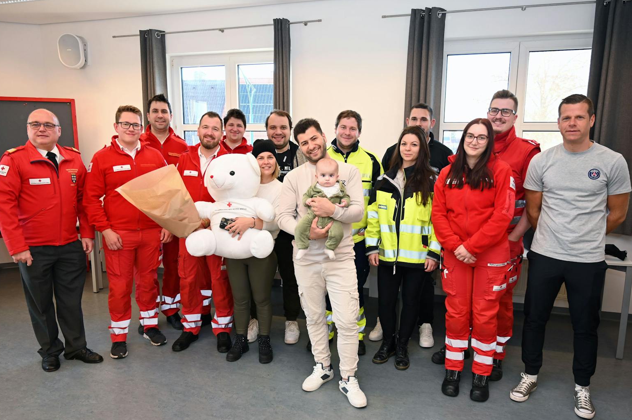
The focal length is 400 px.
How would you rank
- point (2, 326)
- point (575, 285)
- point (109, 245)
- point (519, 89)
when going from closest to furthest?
point (575, 285)
point (109, 245)
point (2, 326)
point (519, 89)

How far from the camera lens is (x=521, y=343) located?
10.1ft

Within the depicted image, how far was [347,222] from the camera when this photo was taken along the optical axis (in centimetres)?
231

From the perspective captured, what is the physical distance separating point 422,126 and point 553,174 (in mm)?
1095

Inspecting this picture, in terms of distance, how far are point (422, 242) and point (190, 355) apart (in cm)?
185

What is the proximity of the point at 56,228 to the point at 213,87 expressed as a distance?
3186 mm

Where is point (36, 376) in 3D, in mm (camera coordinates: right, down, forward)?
(-1856, 1104, 2619)

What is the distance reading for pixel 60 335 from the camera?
3.26 metres

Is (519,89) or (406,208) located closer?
(406,208)

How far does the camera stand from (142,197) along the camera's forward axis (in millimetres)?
2492

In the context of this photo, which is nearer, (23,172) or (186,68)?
(23,172)

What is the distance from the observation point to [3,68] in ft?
16.8

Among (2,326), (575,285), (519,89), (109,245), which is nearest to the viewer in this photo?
(575,285)

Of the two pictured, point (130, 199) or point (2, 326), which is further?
point (2, 326)

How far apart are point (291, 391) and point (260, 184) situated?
134 cm

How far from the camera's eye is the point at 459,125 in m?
4.43

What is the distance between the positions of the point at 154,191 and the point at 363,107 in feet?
8.93

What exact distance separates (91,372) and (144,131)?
7.19 feet

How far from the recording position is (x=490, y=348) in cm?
237

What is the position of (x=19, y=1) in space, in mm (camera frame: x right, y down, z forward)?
(-3294, -2316, 4408)

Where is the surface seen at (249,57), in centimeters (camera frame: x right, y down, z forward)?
(-83, -191, 497)

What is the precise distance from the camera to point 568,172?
7.28 feet

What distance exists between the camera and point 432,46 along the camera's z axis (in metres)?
4.01
